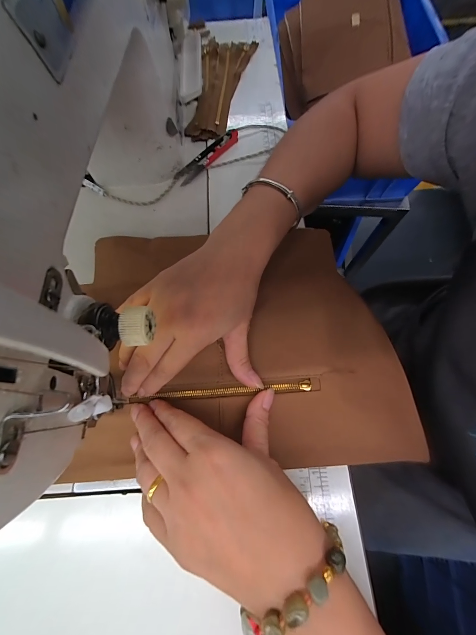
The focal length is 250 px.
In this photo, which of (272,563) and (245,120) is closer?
(272,563)

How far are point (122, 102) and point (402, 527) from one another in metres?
0.52

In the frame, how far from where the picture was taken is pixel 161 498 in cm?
16.3

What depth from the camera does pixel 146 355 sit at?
20.2 centimetres

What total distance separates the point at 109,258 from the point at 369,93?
313 mm

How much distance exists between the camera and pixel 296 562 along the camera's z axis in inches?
5.31

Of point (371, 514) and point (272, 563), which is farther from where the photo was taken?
point (371, 514)

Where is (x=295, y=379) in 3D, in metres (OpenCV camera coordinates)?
(0.054, 0.057, 0.233)

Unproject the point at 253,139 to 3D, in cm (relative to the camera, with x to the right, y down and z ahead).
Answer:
(2.0, -23.4, 33.1)

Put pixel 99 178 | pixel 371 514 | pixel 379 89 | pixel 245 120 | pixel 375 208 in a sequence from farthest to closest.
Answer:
1. pixel 375 208
2. pixel 245 120
3. pixel 99 178
4. pixel 371 514
5. pixel 379 89

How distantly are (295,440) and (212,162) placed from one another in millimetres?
333

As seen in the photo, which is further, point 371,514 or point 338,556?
point 371,514

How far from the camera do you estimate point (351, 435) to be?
0.707ft

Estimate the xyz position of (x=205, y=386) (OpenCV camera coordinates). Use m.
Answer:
(-0.030, 0.065, 0.234)

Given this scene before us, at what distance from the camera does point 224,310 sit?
0.20 meters

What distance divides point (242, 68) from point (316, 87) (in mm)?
314

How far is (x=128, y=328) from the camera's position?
0.391ft

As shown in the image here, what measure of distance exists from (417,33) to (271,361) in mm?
913

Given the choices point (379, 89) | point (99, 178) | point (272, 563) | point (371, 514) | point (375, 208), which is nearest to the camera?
point (272, 563)

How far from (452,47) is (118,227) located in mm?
337

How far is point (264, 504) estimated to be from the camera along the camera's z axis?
0.488ft

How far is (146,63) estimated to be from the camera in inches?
8.41

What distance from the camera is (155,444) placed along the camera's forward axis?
0.18m
